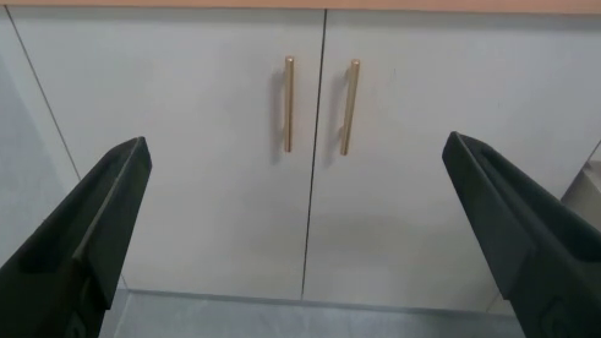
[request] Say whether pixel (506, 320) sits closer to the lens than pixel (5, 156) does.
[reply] No
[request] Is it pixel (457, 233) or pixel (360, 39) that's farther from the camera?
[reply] It would be pixel (457, 233).
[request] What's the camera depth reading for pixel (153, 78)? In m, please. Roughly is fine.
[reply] It's about 0.50 m away.
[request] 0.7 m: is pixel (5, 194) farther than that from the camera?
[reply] No
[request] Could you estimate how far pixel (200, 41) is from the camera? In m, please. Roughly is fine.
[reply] The depth is 0.47 m.
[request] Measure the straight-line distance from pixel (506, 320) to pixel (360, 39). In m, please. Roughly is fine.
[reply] The distance is about 0.82 m.
